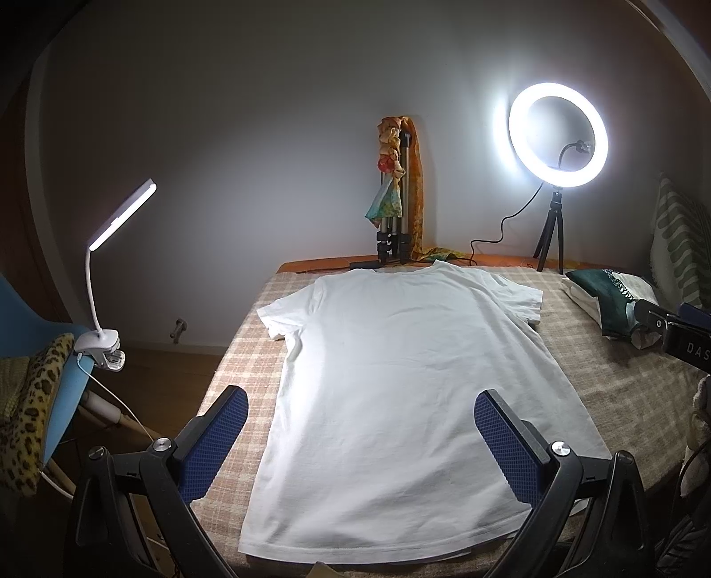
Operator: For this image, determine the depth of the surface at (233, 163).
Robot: 54.8 centimeters
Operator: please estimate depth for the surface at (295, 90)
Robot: 45.2 centimeters
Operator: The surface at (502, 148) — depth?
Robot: 49.3 centimeters
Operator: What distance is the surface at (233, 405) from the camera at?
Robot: 9.4 centimeters
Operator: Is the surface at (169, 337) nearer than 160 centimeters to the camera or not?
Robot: Yes
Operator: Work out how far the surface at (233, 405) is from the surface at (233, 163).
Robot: 65.0 centimeters
